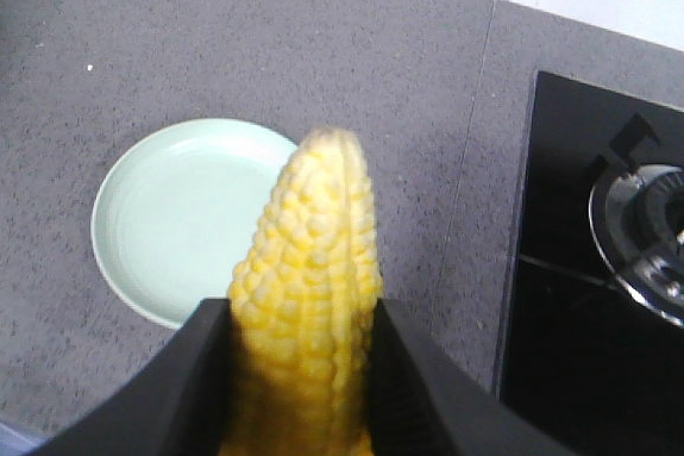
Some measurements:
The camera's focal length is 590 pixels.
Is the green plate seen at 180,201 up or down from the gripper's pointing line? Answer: Down.
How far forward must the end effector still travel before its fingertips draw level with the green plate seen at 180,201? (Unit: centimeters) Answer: ~36 cm.
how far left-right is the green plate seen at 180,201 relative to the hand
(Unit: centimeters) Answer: Left 10 cm.
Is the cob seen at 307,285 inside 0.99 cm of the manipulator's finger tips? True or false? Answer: False.
